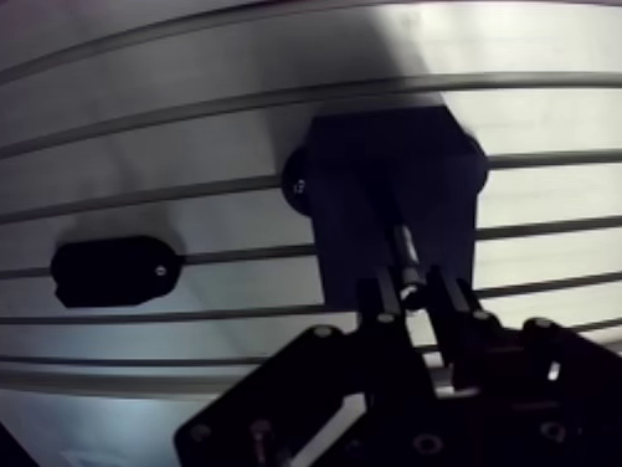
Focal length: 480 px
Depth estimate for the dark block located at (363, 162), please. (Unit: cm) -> Roughly 19.9 centimeters.
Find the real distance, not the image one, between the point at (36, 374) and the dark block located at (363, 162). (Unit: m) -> Roughly 0.395 meters.
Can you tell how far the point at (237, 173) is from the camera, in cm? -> Roughly 27.7 centimeters.
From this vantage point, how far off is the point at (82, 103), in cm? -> Roughly 25.5 centimeters.
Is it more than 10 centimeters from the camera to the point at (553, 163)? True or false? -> True.
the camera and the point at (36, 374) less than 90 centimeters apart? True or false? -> True.
